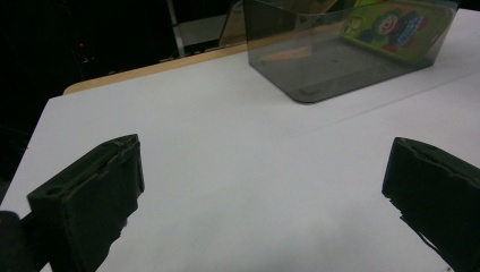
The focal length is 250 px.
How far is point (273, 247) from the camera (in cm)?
16.2
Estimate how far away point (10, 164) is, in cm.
112.2
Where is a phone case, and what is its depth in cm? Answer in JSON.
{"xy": [397, 27], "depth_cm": 27.1}
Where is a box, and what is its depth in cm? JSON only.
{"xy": [331, 47], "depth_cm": 25.2}
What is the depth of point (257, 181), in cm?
20.7
